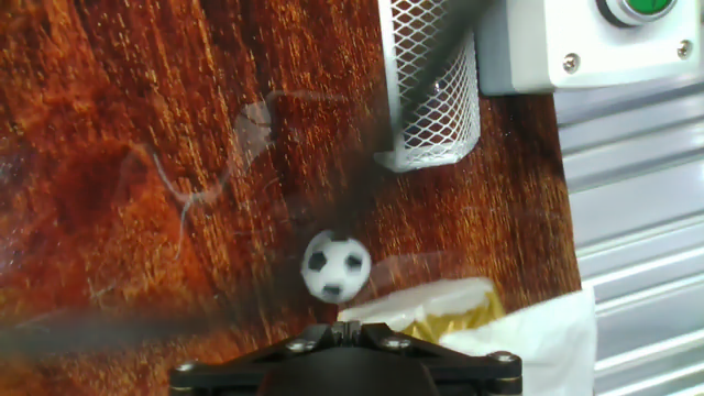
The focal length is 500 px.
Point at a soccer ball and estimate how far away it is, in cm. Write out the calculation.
Pixel: (336, 270)
Opposite edges: (304, 258), (366, 280)
Size in the image = sqrt((366 - 304)^2 + (280 - 258)^2) = 66 px
True size: about 3.7 cm
Depth = focal length * true size / size in the image = 500 * 3.7 / 66 = 28.0 cm
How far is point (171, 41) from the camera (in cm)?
24.9
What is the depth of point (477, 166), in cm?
28.2
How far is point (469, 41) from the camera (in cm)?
25.8
